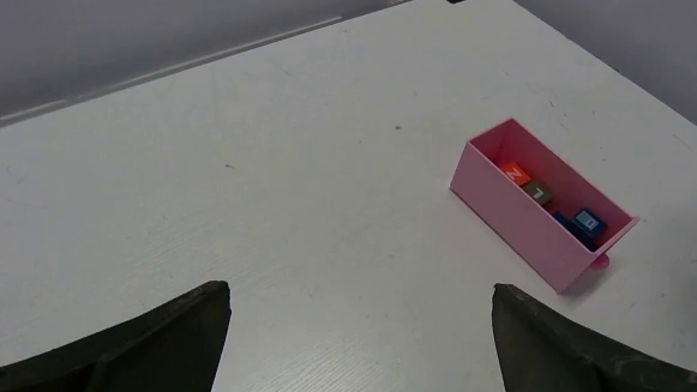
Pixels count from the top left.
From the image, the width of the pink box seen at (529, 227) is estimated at 100 mm.
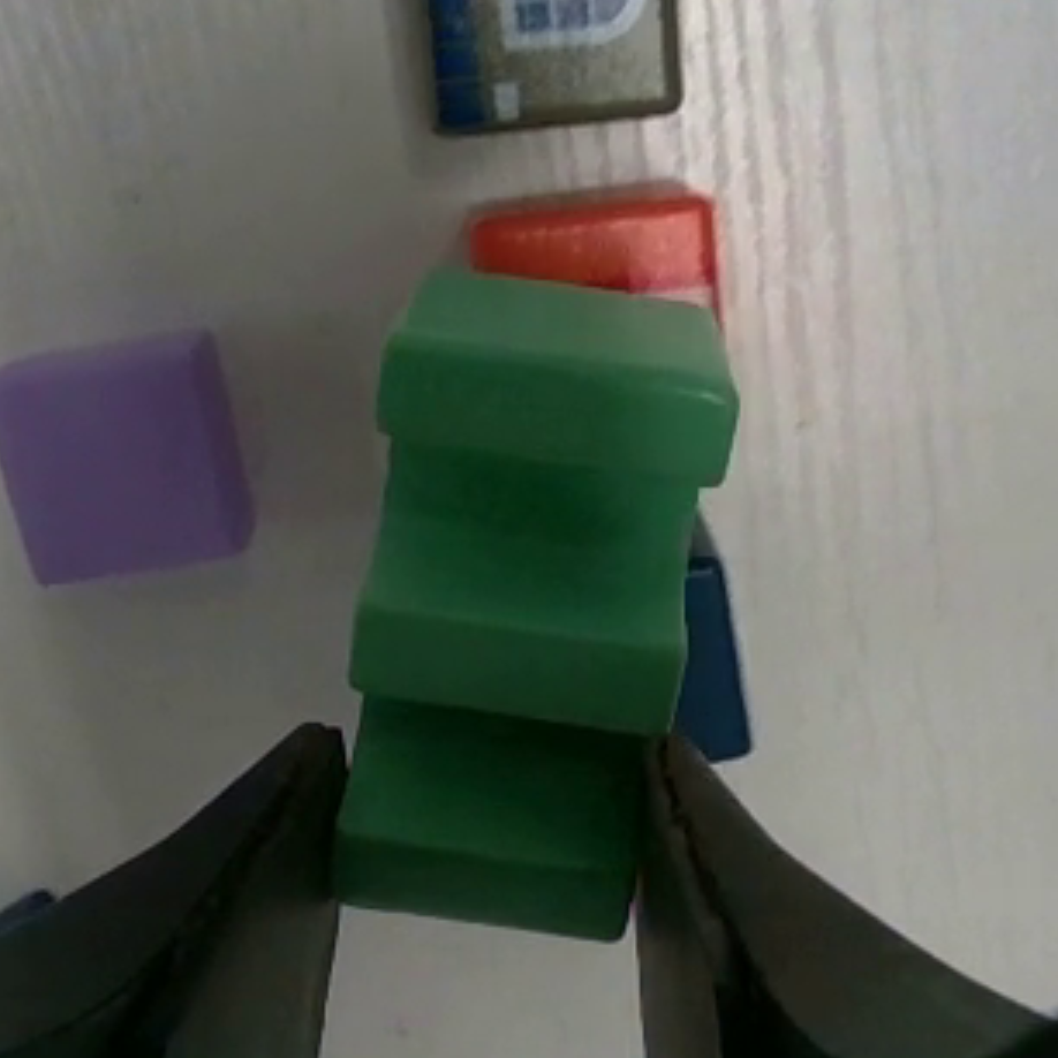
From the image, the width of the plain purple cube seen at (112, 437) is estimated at 31 mm.
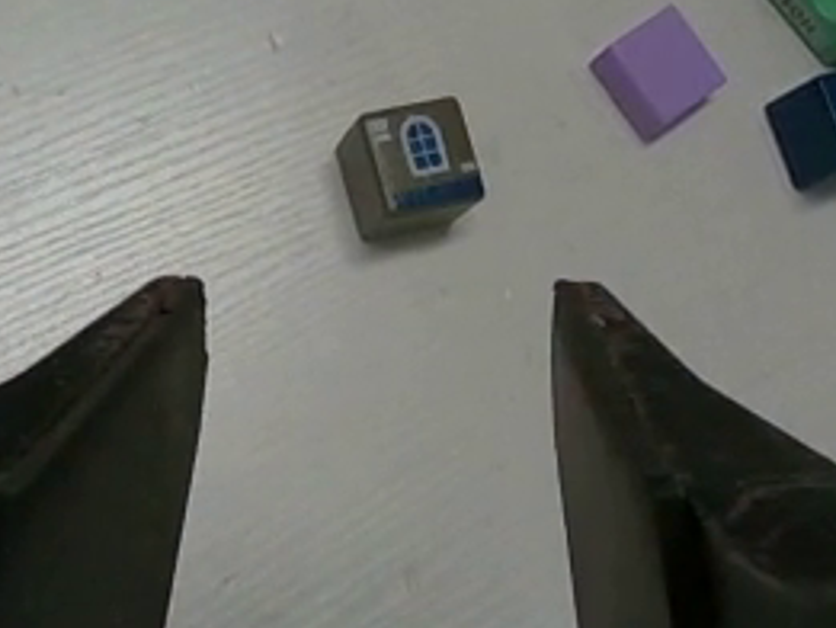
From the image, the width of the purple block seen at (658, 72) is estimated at 32 mm.
